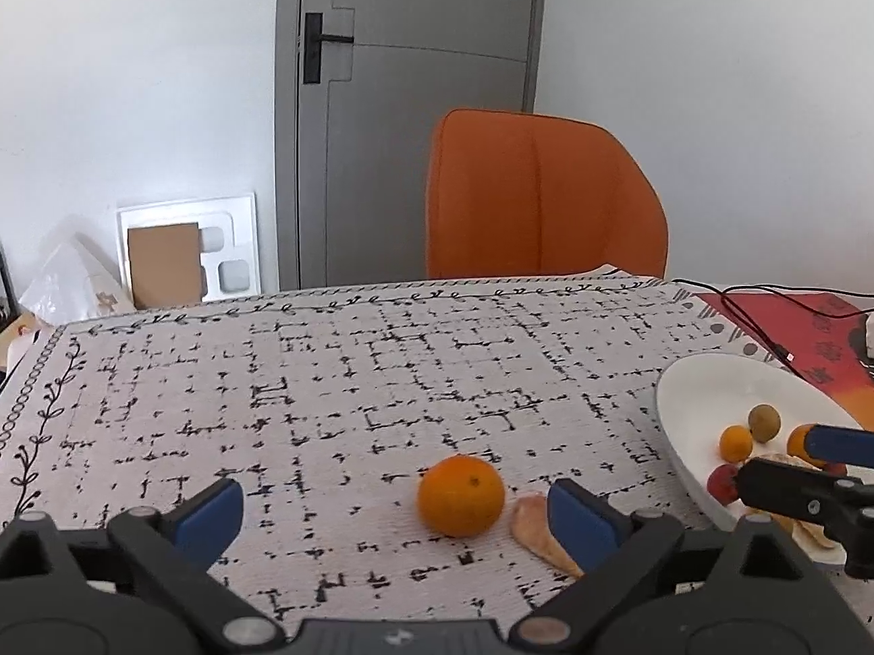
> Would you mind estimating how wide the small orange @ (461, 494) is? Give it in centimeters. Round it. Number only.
4
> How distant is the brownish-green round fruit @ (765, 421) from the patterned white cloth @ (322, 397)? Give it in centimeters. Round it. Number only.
31
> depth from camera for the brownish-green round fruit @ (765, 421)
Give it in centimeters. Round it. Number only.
29
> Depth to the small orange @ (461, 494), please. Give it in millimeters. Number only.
225
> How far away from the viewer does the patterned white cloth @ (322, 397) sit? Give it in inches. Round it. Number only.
13
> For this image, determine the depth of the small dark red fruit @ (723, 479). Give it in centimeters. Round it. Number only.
24
